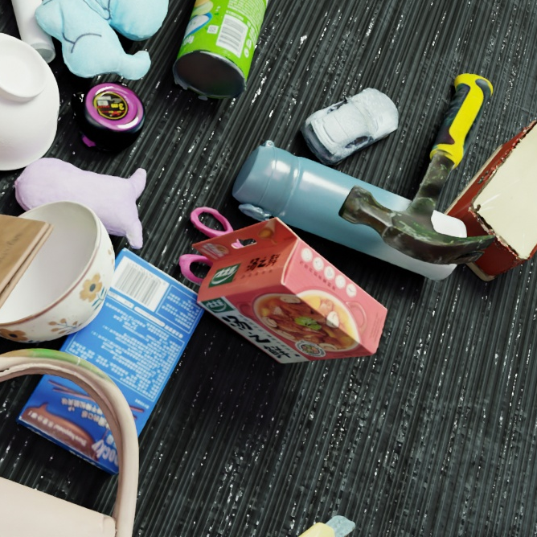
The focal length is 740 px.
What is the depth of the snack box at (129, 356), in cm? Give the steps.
Edge pixels: (168, 274), (63, 447)
Real span parallel to the image plane ≈ 15.8 cm
Span in the image = sqrt((168 - 63)^2 + (447 - 274)^2) = 202 px
Distance = focal length * real span / span in the image = 740 * 15.8 / 202 = 57.9 cm
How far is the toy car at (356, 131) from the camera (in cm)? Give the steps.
Edge pixels: (308, 148), (394, 102)
Real span parallel to the image plane ≈ 9.7 cm
Span in the image = sqrt((394 - 308)^2 + (148 - 102)^2) = 98 px
Distance = focal length * real span / span in the image = 740 * 9.7 / 98 = 73.2 cm
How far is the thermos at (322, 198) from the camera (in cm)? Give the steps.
Edge pixels: (235, 176), (455, 268)
Real span parallel to the image plane ≈ 22.2 cm
Span in the image = sqrt((455 - 235)^2 + (268 - 176)^2) = 238 px
Distance = focal length * real span / span in the image = 740 * 22.2 / 238 = 69.0 cm
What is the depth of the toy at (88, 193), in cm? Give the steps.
Edge pixels: (15, 194), (137, 208)
Real span parallel to the image plane ≈ 10.2 cm
Span in the image = sqrt((137 - 15)^2 + (208 - 194)^2) = 123 px
Distance = focal length * real span / span in the image = 740 * 10.2 / 123 = 61.4 cm
